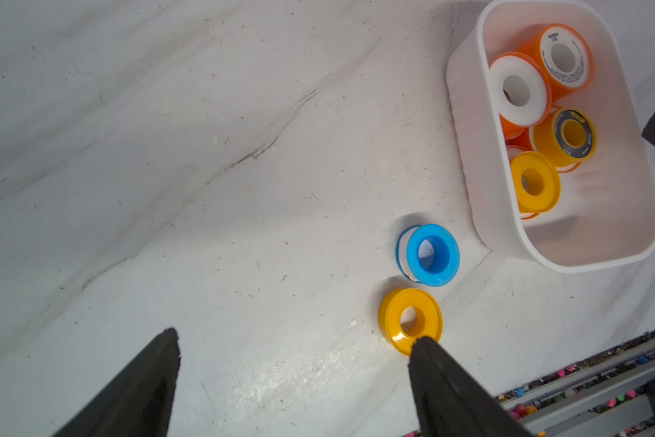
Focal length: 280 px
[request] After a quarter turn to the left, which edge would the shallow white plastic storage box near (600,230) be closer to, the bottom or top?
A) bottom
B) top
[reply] B
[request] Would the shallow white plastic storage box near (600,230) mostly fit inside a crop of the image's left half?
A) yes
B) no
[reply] B
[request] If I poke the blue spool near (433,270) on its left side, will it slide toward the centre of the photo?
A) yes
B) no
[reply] B
